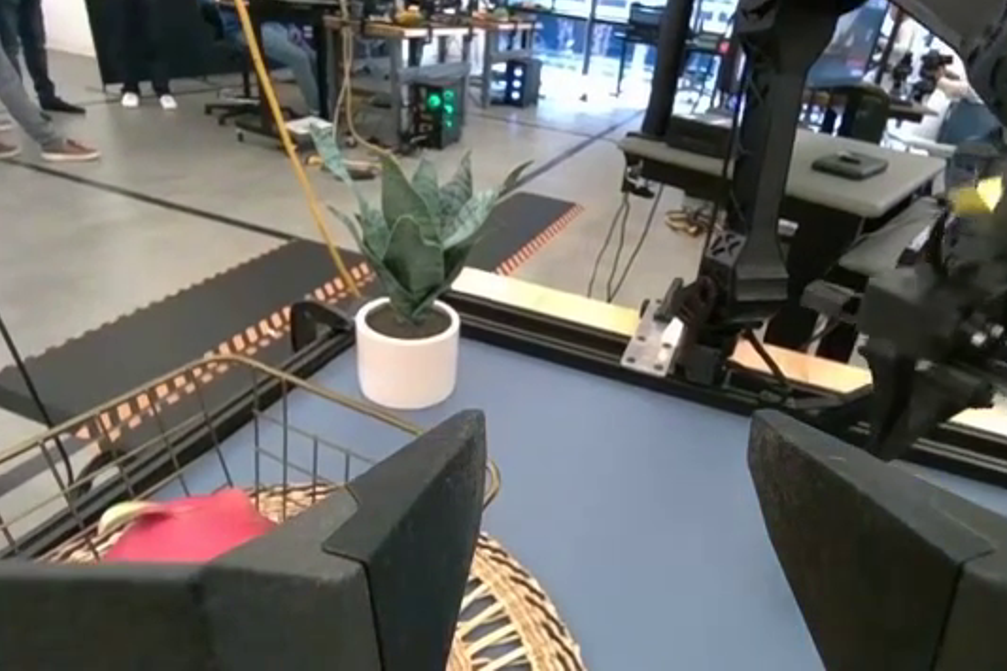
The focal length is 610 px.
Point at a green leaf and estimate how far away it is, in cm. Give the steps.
Pixel: (461, 227)
Edge pixels: (445, 244), (496, 193)
Span in the image = sqrt((496 - 445)^2 + (244 - 193)^2) = 72 px
True span ≈ 6.1 cm
Depth = focal length * true span / span in the image = 610 * 6.1 / 72 = 51.7 cm
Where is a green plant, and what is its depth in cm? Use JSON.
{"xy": [414, 235], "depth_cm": 48.1}
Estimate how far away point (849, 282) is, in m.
0.88
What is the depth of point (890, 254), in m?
0.89
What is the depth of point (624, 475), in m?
0.52
